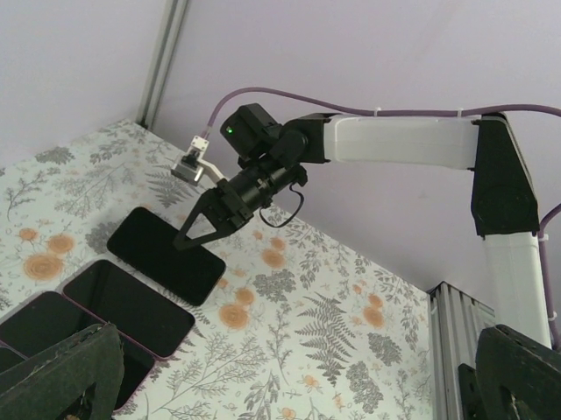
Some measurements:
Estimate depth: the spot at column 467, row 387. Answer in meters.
0.58
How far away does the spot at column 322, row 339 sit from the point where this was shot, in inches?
22
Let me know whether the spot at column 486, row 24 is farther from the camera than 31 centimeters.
Yes
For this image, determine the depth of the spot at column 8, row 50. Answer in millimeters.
450
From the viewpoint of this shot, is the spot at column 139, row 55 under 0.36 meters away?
No
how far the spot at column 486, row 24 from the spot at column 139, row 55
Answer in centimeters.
59
